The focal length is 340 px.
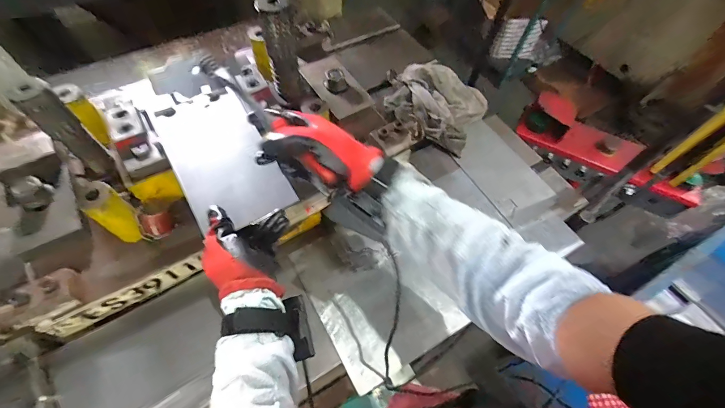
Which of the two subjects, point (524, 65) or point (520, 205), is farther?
point (524, 65)

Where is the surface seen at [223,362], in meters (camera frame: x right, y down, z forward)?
(-0.130, 0.148, 0.318)

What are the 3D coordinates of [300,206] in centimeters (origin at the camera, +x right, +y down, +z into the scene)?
(-9.9, 0.3, 54.6)

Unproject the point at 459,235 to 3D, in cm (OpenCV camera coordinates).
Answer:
(9.9, 3.2, 34.7)

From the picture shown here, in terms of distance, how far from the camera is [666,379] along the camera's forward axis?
0.26m

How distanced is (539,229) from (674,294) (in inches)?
41.21

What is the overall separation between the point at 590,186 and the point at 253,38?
3.907 feet

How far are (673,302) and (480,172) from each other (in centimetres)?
112.2

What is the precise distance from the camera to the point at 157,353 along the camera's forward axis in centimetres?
46.6

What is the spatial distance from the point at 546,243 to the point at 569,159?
631 millimetres

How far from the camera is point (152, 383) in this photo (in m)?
0.46

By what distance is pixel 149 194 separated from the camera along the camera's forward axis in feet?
1.56

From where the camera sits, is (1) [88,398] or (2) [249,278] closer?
(2) [249,278]

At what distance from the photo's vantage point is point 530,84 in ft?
8.05

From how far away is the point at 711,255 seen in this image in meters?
1.25

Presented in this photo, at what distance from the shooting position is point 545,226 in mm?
672

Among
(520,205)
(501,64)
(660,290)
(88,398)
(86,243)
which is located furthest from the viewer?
(501,64)

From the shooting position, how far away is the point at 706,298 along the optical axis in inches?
51.33

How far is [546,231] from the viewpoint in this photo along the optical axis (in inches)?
26.35

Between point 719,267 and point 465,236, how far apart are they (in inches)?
60.22

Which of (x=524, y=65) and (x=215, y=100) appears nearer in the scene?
(x=215, y=100)

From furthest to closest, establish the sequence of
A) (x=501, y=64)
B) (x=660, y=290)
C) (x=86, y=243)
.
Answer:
(x=501, y=64) > (x=660, y=290) > (x=86, y=243)

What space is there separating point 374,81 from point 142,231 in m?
0.65
